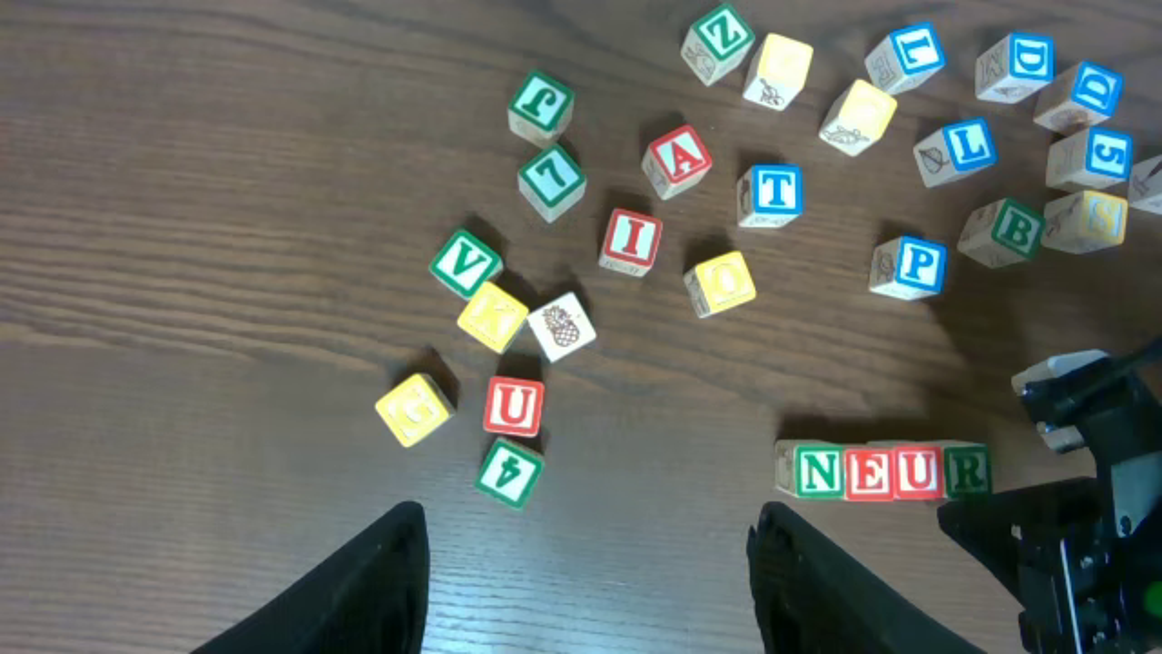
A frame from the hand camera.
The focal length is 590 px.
> If your gaze crosses the photo side to side and lands on the yellow cube located at (494, 315) earlier than the K-sided block located at (954, 153), which edge is it heading toward, left or right?
Right.
> Scanning the photo bottom row first and moving up, which gets encountered later, the K-sided block located at (954, 153) or the yellow cube located at (494, 315)?
The K-sided block.
> If this photo were rotated 90 degrees counterclockwise, would the K-sided block located at (954, 153) end up above or below the yellow cube located at (494, 315)?
Above.
> A graduated filter darkens the photo progressively toward its bottom edge. Which of the K-sided block located at (954, 153) or the yellow cube located at (494, 315) gets darkened more?
The yellow cube.
